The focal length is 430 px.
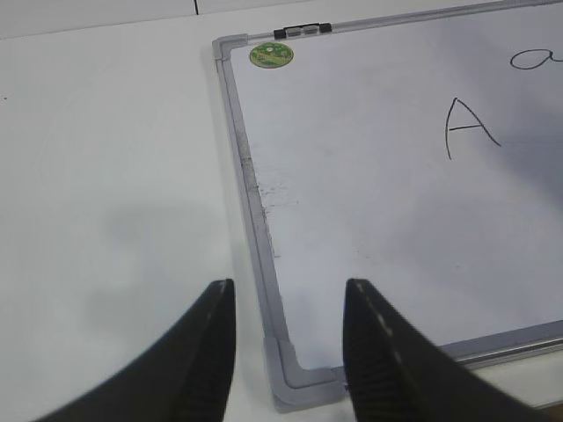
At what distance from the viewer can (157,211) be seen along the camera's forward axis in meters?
0.405

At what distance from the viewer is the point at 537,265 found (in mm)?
341

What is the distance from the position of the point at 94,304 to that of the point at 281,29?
0.417 metres

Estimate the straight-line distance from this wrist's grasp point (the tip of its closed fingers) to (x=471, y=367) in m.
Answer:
0.234

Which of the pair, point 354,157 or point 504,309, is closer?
point 504,309

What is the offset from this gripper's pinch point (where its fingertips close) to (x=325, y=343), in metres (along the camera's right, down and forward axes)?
(0.028, 0.069, 0.188)

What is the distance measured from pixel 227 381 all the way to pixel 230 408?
209mm

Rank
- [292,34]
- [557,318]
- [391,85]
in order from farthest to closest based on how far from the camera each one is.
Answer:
[292,34]
[391,85]
[557,318]

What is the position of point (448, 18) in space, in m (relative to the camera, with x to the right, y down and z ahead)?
(0.224, -0.240, 0.588)

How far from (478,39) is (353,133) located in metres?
0.244

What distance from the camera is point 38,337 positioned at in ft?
1.082

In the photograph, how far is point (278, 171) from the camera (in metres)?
0.417

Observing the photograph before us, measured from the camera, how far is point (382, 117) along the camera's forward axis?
46.3 cm

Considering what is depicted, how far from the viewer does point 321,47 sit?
556 mm

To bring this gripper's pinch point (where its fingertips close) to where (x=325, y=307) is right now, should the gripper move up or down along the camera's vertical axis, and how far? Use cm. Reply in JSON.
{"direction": "down", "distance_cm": 4.8}

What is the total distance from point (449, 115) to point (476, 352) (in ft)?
0.837

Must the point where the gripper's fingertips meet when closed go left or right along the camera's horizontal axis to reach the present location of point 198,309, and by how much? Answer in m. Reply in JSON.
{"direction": "left", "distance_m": 0.021}

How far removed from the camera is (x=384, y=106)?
0.475m

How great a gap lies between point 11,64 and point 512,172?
610mm

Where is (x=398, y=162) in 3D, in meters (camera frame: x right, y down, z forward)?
(0.113, -0.033, 0.419)

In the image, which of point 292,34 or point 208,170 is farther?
point 292,34

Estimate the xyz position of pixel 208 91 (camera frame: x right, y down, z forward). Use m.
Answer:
(-0.088, -0.126, 0.519)

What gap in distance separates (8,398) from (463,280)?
33.9 cm

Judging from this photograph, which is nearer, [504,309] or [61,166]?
[504,309]

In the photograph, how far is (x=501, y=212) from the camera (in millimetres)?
376

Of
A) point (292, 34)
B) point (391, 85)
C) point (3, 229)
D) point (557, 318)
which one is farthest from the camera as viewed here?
point (292, 34)

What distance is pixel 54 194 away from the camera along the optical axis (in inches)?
16.62
